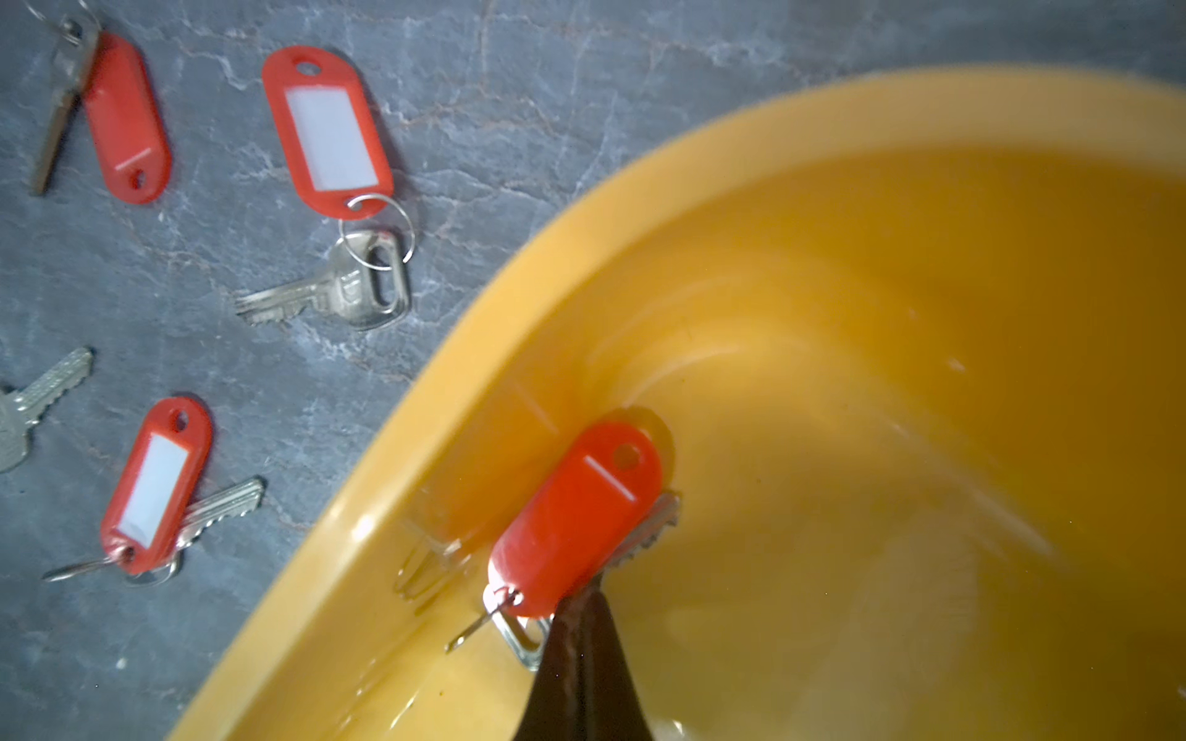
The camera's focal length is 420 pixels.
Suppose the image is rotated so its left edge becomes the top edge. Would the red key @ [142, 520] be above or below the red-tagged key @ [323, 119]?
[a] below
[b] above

b

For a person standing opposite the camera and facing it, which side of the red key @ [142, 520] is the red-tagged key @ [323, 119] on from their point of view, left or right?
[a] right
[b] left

b

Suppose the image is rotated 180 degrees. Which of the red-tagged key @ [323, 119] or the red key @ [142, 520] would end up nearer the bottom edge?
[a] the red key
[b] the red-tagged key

b

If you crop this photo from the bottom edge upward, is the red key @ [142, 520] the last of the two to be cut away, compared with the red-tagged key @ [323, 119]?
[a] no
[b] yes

a

